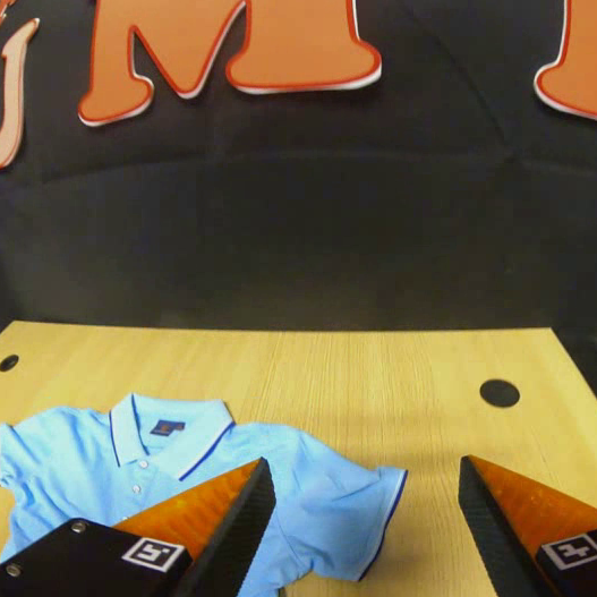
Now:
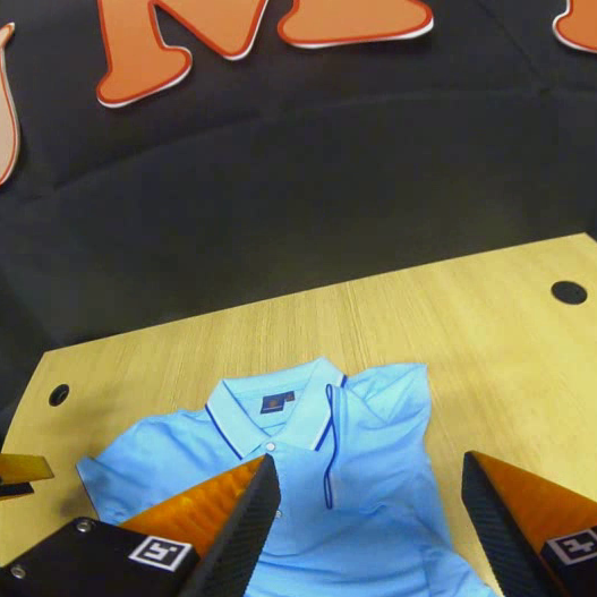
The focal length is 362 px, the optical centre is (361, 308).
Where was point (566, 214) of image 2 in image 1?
[526, 305]
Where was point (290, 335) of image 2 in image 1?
[205, 369]
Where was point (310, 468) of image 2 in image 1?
[164, 494]
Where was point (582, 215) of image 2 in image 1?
[546, 308]
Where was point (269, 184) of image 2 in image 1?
[210, 223]
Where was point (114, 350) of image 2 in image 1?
[67, 339]
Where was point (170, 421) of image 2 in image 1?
[78, 415]
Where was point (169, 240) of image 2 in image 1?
[123, 255]
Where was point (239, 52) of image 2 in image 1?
[191, 90]
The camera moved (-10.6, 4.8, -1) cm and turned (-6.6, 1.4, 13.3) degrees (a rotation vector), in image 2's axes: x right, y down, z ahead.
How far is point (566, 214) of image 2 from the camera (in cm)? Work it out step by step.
In image 1: (526, 305)
Lens distortion: too large to triangulate
Depth by eye ≈ 46.8 cm
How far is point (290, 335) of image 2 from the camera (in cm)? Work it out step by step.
In image 1: (205, 369)
Lens distortion: too large to triangulate
Depth by eye ≈ 46.7 cm
